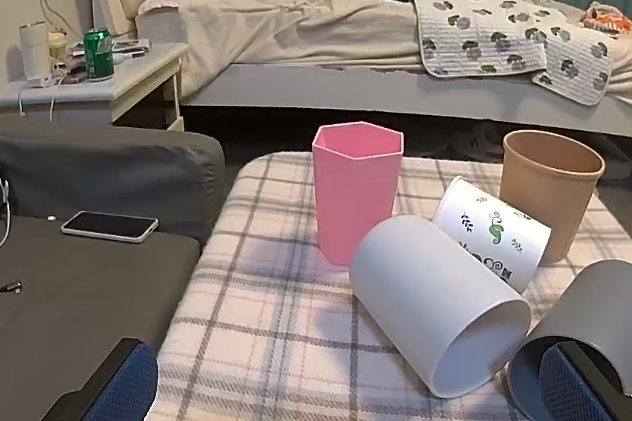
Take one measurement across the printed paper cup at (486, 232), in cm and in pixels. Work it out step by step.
Actual size ≈ 8.2 cm
Endpoints: (438, 204), (539, 263)
Size in the image = √((539 - 438)² + (263 - 204)²) = 117 px
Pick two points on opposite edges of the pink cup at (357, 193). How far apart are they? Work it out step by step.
Actual size ≈ 5.7 cm
Endpoints: (315, 196), (396, 191)
Size in the image = √((396 - 315)² + (196 - 191)²) = 81 px
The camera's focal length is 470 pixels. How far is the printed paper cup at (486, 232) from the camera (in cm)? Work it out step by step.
Distance = focal length × actual size / size in the image = 470 × 8.2 / 117 = 32.9 cm
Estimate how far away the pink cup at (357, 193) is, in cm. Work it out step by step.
Distance = focal length × actual size / size in the image = 470 × 5.7 / 81 = 33.1 cm
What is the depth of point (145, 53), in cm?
112.0
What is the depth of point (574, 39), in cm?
130.5
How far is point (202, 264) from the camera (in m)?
0.343
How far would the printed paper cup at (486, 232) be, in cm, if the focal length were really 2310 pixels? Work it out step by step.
Distance = focal length × actual size / size in the image = 2310 × 8.2 / 117 = 161.9 cm
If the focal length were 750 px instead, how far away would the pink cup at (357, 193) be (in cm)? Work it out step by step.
Distance = focal length × actual size / size in the image = 750 × 5.7 / 81 = 52.8 cm
